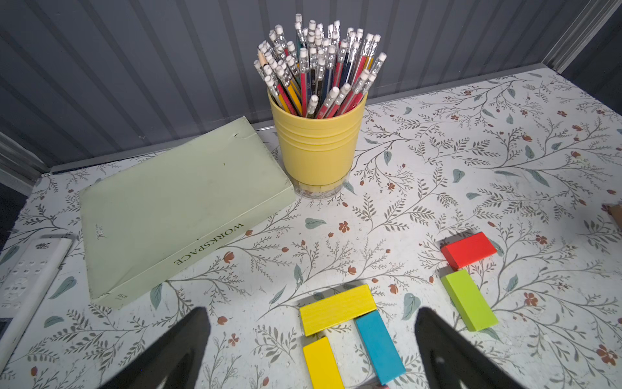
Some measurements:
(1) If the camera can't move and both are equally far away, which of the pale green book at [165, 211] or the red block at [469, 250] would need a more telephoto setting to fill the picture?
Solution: the red block
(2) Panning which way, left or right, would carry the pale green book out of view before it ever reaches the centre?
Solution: right
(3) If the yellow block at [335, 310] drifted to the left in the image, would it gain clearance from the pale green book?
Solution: no
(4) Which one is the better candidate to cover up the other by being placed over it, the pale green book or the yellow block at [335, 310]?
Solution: the pale green book
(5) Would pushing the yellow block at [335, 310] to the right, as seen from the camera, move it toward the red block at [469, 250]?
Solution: yes
